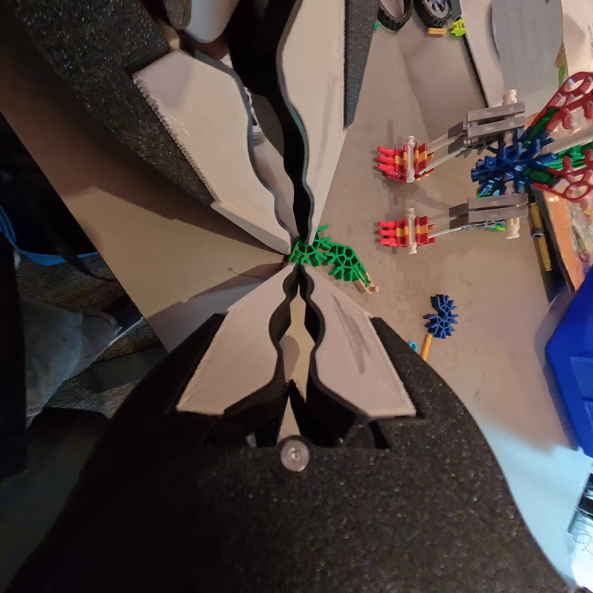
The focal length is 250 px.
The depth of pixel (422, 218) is 183mm.
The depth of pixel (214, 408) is 64mm.
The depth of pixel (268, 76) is 82mm.
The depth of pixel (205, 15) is 76mm.
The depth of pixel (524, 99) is 216mm.
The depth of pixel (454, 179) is 234mm.
